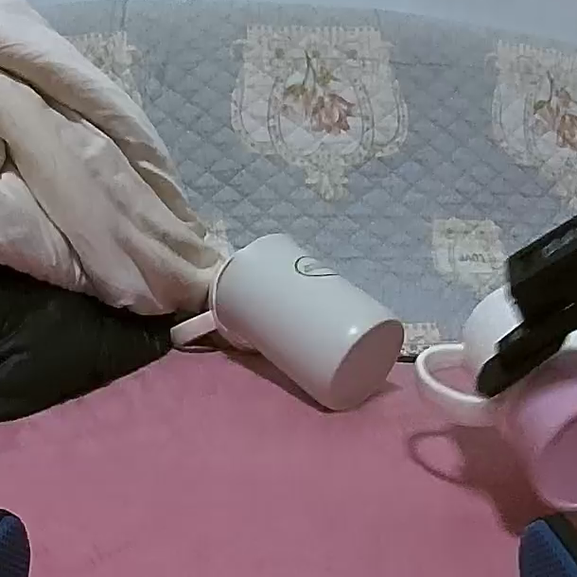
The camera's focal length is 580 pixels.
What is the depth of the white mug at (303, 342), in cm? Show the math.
True span ≈ 13.2 cm
Opposite edges: (215, 278), (372, 392)
Span in pixels = sqrt((372 - 215)^2 + (392 - 278)^2) = 194 px
Depth = focal length * true span / span in pixels = 580 * 13.2 / 194 = 39.5 cm
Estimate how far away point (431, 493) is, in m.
0.283
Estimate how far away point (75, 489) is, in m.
0.251
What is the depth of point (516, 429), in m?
0.238
